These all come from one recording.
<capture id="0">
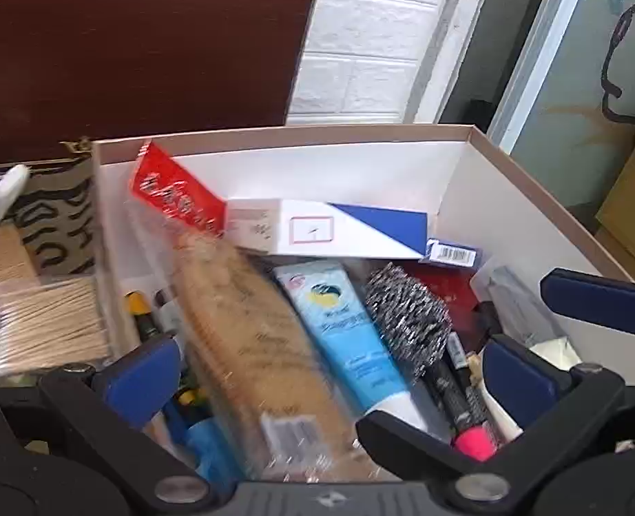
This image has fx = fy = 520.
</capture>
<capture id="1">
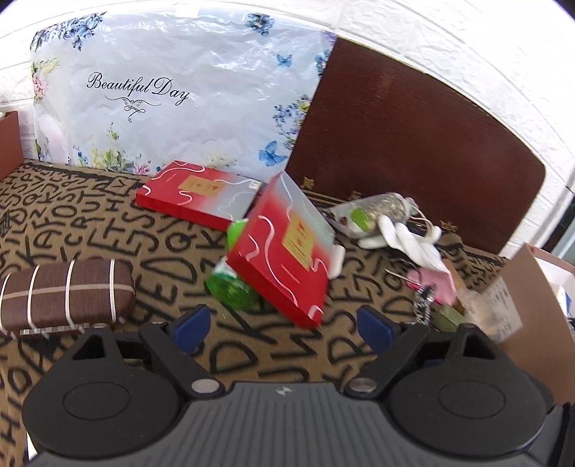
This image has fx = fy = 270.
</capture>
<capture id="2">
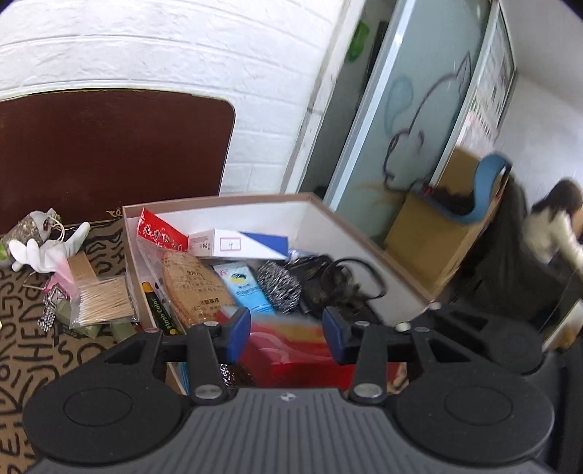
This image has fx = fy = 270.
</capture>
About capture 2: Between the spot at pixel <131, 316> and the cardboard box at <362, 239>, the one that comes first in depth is the spot at pixel <131, 316>.
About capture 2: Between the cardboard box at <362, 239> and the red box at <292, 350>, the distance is 0.27 m.
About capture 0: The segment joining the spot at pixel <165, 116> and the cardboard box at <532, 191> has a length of 0.32 m.
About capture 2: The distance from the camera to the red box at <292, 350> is 0.14 m.
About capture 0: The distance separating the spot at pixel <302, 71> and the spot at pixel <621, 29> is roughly 0.59 m.
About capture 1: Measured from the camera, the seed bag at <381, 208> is 0.32 m away.
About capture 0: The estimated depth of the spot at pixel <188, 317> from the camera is 0.25 m.
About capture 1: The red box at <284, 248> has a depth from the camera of 0.23 m.
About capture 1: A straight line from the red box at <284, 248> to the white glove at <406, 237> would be 0.17 m long.
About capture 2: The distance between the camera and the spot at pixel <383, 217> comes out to 1.09 m.
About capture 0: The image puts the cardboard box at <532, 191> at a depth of 0.36 m.
